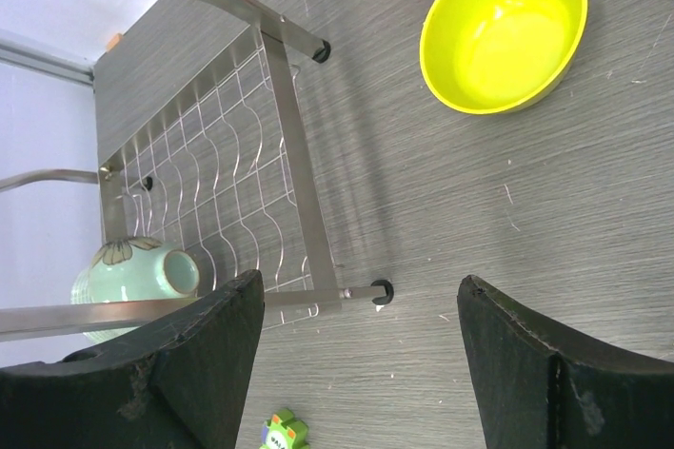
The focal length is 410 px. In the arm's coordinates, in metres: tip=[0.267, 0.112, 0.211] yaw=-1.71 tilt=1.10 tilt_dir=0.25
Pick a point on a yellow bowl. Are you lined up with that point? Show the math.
Yellow bowl: pixel (498, 47)
Spot straight below the gripper: (522, 276)
Offset right in the picture ~ -0.004 m
Offset up in the picture ~ 0.175 m
Picture right, in the arm's axes = (cos(yaw), sin(yaw)) = (cos(-1.71), sin(-1.71)) = (-0.139, -0.990)
Picture up, in the arm's axes = (-sin(yaw), cos(yaw)) = (0.990, -0.139)
Move = offset right * picture right + offset up * picture up = -0.004 * (-0.139, -0.990) + 0.175 * (0.990, -0.139) = (0.174, -0.020) m
New position = tip + move = (0.267, 0.112) + (0.174, -0.020) = (0.441, 0.092) m
Length of the move = sqrt(0.174**2 + (-0.020)**2) = 0.175 m
Lined up (within 0.02 m)? 0.175 >= 0.02, so no
